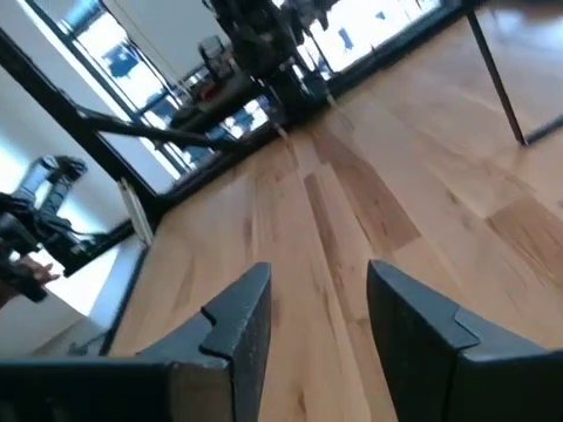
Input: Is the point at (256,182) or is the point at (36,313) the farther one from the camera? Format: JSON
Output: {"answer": "point at (36,313)"}
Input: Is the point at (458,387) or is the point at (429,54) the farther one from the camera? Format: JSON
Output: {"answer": "point at (429,54)"}
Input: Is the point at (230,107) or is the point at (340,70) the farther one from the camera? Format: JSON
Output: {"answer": "point at (230,107)"}
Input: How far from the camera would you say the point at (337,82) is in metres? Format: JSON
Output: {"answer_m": 0.718}
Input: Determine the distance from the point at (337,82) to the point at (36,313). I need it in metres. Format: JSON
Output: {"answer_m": 3.036}
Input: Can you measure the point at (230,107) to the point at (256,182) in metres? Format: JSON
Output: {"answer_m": 0.496}
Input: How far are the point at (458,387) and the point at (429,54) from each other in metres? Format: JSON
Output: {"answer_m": 0.655}
